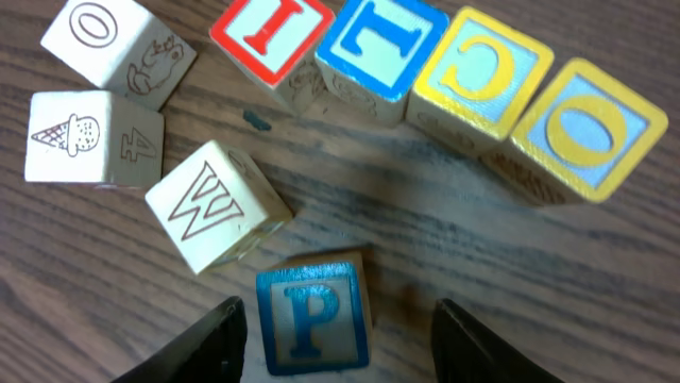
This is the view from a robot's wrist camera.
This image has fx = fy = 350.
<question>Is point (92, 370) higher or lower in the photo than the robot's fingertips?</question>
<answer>lower</answer>
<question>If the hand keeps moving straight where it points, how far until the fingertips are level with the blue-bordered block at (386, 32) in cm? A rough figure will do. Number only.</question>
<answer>4</answer>
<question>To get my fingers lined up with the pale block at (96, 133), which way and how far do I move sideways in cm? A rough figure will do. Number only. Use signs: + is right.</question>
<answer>-8</answer>
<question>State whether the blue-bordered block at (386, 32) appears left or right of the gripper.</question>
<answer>right</answer>
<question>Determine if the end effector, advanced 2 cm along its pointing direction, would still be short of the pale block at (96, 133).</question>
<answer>yes</answer>
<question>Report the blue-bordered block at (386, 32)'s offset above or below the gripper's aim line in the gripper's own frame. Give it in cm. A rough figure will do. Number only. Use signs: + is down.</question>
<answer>-7</answer>
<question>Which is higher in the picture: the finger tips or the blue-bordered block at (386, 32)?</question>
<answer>the blue-bordered block at (386, 32)</answer>
